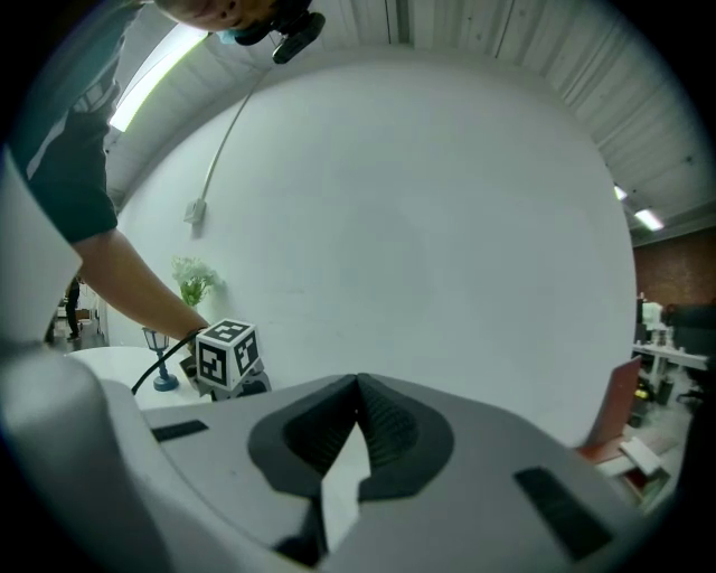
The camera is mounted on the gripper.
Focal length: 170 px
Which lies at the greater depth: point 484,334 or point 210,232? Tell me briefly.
Probably point 210,232.
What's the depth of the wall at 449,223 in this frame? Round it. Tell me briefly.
Depth: 15 in.
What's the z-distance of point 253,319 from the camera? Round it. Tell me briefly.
17 in.
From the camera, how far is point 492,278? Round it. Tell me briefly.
Close to 14 in.
